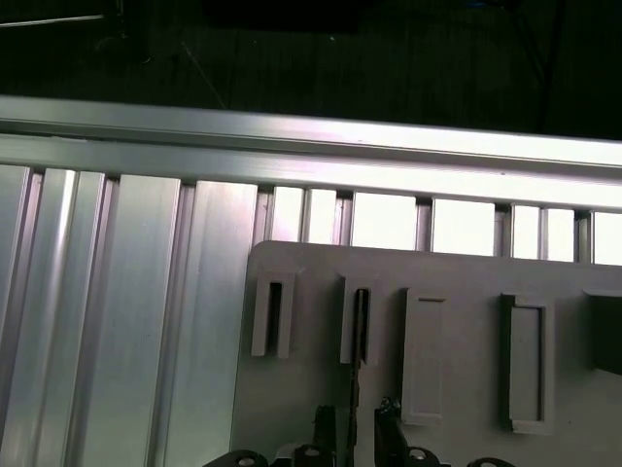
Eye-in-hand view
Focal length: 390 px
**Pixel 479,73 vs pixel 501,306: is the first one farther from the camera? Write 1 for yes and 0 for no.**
1

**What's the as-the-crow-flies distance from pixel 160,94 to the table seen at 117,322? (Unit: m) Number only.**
0.938

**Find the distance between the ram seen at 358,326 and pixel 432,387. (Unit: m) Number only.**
0.045

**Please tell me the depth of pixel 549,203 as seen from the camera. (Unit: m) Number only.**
0.190

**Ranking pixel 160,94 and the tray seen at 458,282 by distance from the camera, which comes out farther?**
pixel 160,94

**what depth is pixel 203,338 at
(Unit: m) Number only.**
0.183

